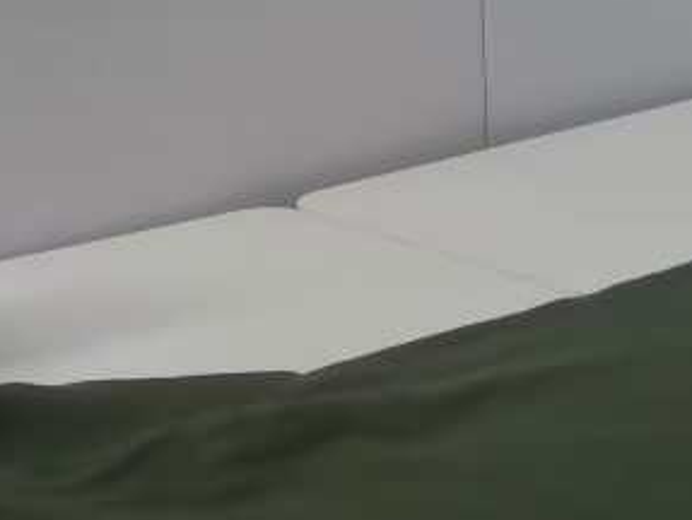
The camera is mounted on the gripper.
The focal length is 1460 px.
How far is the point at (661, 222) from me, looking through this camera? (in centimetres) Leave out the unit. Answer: 79.5
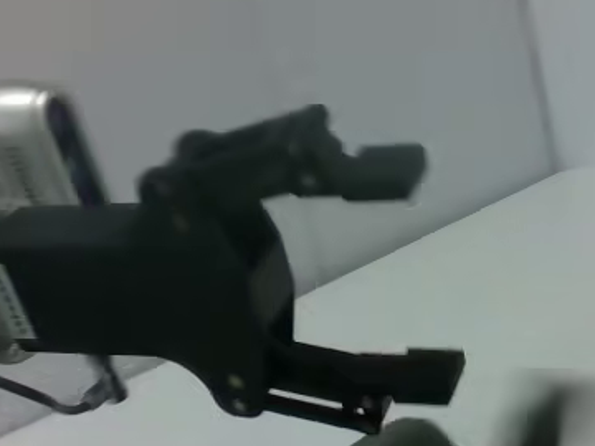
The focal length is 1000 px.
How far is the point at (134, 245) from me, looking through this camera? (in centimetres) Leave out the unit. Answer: 34.2
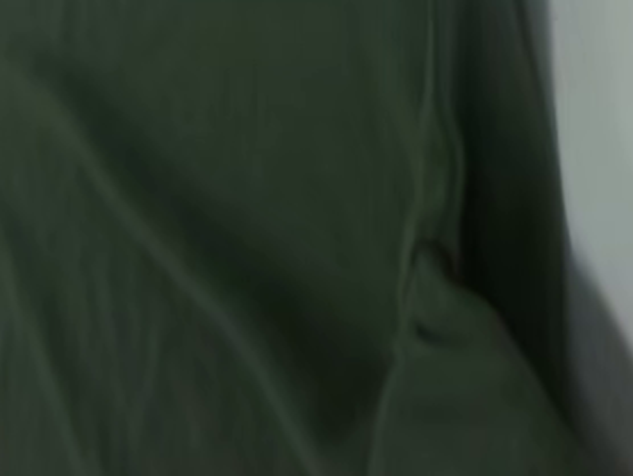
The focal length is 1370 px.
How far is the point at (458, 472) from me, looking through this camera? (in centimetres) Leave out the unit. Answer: 28.0
